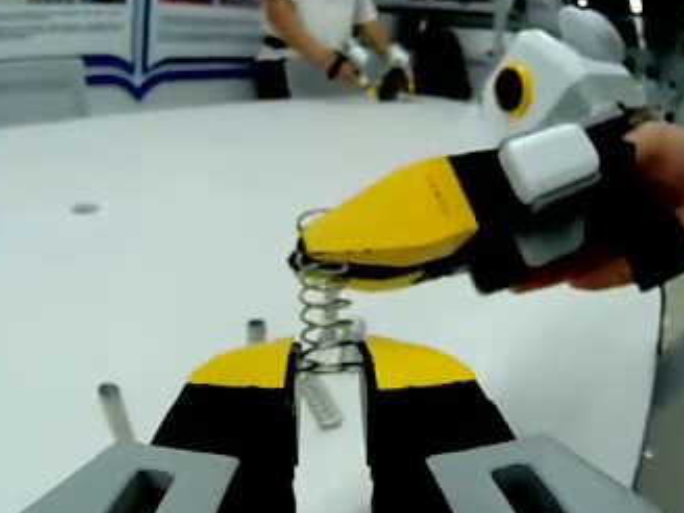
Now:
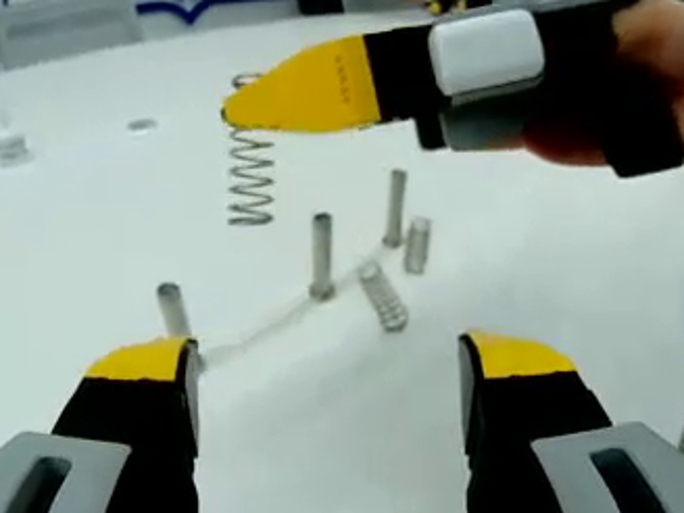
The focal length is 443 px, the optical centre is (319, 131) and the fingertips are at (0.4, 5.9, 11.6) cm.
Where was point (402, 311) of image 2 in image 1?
[336, 411]
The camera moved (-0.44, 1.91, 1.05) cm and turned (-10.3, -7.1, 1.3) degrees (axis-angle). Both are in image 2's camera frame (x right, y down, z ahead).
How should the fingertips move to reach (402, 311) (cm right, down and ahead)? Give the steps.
In image 1: (336, 411)
Lens distortion: too large to triangulate
Estimated depth ≈ 24.4 cm
Right of the camera ≈ 4.9 cm
Down from the camera ≈ 10.6 cm
Offset = (right, down, depth) - fingertips = (4.9, 10.6, 24.4) - (0.4, 5.9, 11.6) = (4.5, 4.7, 12.8) cm
Between the fingers? no
